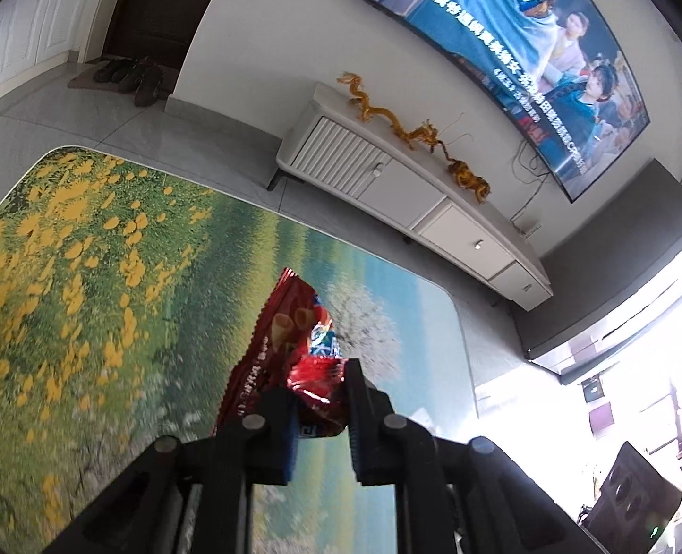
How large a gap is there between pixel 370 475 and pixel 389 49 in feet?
4.08

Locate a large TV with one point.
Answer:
(532, 53)

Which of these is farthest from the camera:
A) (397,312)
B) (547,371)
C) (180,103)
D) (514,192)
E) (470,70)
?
(547,371)

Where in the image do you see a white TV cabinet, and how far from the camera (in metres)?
(404,194), 1.097 metres

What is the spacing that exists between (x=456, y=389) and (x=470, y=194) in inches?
44.63

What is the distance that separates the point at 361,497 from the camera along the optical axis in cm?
18.3

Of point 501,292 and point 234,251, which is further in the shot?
point 501,292

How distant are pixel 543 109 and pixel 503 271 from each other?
0.90 meters

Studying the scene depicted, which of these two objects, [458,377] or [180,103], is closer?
[458,377]

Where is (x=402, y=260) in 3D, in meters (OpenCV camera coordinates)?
(0.285, -0.076, 1.332)

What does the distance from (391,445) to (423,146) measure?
52.68 inches

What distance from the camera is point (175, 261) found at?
213 millimetres

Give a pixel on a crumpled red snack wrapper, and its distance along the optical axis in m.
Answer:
[282, 345], 0.117 m

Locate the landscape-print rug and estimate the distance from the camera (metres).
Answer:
(93, 275), 0.162 metres

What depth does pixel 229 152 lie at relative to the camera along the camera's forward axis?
3.549 feet

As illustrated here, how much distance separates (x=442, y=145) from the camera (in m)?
1.10

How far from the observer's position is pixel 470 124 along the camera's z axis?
3.595 ft

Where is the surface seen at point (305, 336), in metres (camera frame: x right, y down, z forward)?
(-0.015, 0.025, 0.122)

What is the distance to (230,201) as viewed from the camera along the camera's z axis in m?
0.28

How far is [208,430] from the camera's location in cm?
15.9

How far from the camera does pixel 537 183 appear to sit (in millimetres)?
1310
